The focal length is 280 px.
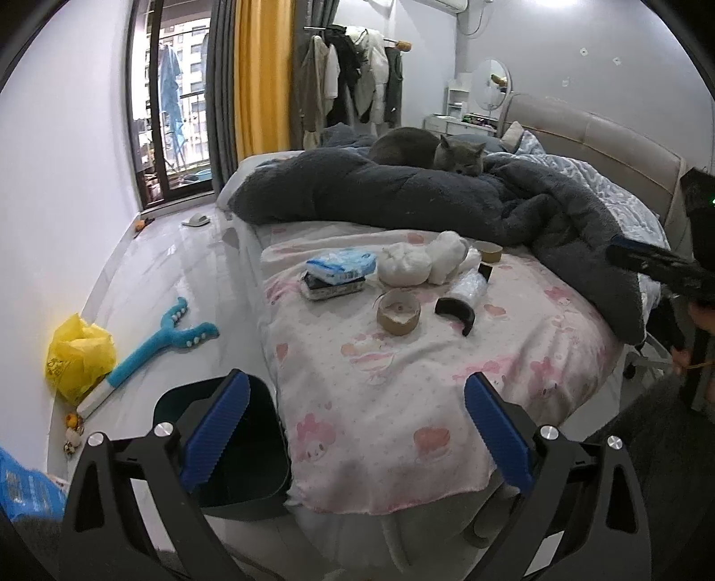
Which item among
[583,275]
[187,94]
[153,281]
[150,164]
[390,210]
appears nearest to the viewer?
[583,275]

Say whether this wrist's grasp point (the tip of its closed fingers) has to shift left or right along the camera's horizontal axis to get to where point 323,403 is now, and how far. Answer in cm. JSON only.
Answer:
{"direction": "left", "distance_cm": 3.0}

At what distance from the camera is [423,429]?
0.204 meters

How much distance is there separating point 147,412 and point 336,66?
2080mm

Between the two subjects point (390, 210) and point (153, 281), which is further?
point (153, 281)

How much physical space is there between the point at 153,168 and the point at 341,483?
2.602 meters

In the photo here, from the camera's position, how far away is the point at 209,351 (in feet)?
2.585

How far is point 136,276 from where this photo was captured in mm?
1104

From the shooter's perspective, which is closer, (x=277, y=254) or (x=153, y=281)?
(x=277, y=254)

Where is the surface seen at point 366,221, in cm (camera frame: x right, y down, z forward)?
(2.1, -14.4, 51.2)

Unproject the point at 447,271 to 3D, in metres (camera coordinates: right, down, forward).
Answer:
(0.116, -0.031, 0.334)

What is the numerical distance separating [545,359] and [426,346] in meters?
0.145

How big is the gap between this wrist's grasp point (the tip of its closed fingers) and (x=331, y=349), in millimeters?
142

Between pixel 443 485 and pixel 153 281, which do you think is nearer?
pixel 443 485

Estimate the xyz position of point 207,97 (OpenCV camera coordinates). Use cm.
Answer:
(-100.2, -133.9, 128.5)

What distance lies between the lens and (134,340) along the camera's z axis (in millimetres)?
783

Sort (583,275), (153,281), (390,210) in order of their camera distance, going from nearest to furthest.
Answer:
(583,275) < (390,210) < (153,281)

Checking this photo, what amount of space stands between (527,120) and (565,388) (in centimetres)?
213.4

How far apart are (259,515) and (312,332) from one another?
38.4cm

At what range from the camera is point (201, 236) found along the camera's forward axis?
1.431 m

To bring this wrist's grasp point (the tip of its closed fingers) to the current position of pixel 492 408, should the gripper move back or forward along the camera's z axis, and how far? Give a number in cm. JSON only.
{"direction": "back", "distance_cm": 4.6}

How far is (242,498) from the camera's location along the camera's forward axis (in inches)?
17.03

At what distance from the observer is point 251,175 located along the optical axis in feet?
1.466

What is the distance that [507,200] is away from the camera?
1.649ft

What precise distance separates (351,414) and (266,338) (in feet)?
0.735

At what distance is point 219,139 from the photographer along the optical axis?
1513 millimetres

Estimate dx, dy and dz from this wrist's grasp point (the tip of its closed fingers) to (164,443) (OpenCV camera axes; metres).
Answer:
(-0.055, 0.007, -0.074)
